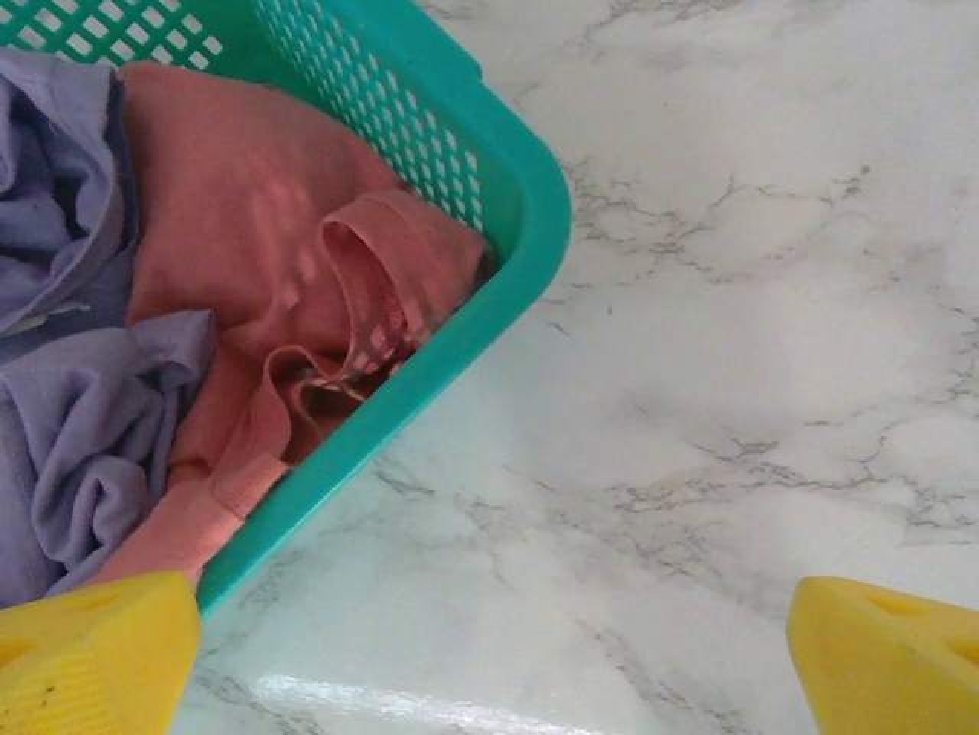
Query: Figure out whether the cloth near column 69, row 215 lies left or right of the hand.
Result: left
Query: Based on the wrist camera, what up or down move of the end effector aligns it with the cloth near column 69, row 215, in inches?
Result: up by 1.1 inches
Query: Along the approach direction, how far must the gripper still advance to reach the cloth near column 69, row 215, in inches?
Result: 7.0 inches
